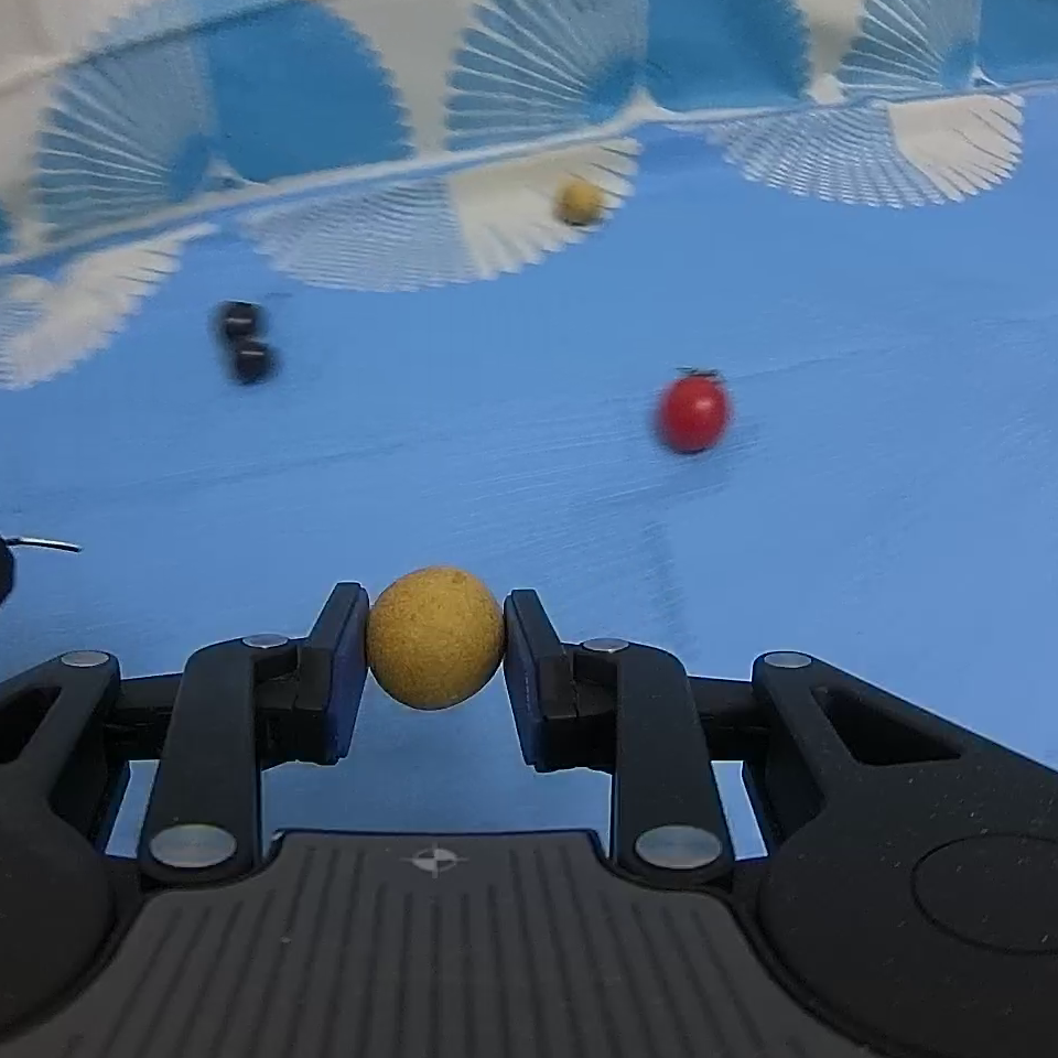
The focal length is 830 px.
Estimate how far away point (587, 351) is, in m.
0.41
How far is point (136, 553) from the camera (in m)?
0.37
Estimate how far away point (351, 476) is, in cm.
38.0
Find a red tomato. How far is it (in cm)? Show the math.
Location: (693, 408)
Endpoints: (693, 373), (693, 452)
Size in the image = 452 − 373 = 79 px
True size ≈ 3.4 cm
Depth = focal length × true size / size in the image = 830 × 3.4 / 79 = 35.7 cm
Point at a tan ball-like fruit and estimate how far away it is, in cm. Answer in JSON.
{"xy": [435, 632], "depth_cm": 12.9}
